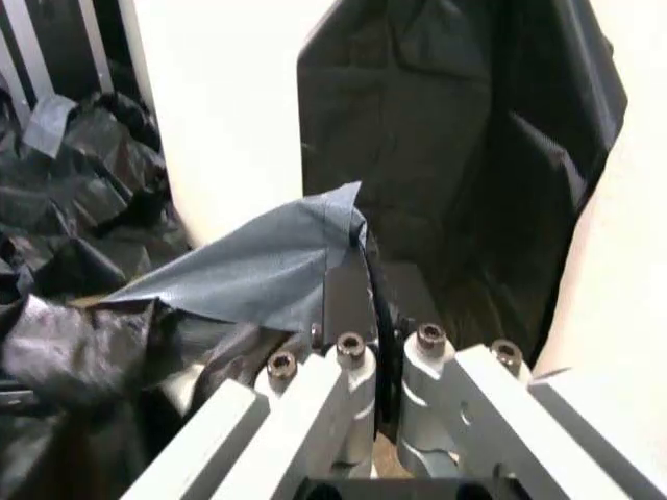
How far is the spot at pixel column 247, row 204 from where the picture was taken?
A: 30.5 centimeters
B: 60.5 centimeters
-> B
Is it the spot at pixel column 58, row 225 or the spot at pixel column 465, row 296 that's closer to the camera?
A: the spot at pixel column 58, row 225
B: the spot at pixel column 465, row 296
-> B
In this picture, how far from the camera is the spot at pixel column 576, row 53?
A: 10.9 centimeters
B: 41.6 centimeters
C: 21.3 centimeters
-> C
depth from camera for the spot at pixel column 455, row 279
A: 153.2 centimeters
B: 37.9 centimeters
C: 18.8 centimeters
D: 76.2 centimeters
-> B
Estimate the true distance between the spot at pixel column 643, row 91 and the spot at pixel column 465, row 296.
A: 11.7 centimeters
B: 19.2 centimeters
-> B
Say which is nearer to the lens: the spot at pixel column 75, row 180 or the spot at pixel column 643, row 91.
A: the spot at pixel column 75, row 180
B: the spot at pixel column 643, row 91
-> B
